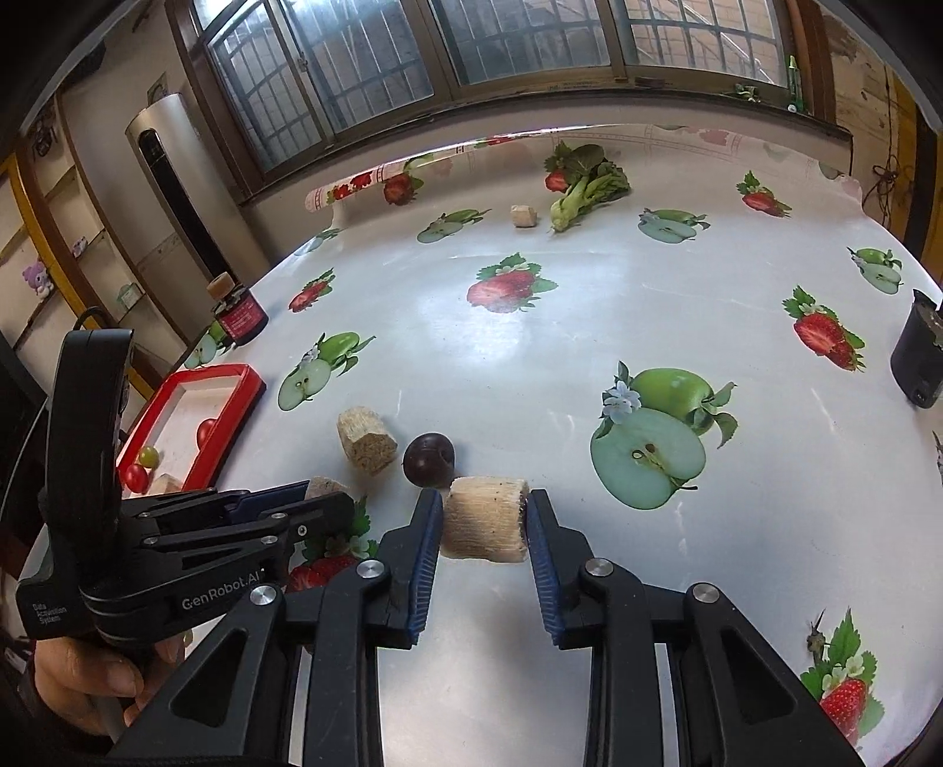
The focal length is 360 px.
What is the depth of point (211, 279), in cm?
150.3
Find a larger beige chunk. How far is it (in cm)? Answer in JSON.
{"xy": [482, 525], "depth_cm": 12.3}
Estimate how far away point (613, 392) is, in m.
0.20
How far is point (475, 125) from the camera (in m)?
0.98
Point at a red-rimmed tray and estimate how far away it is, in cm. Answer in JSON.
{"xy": [191, 406], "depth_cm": 32.6}
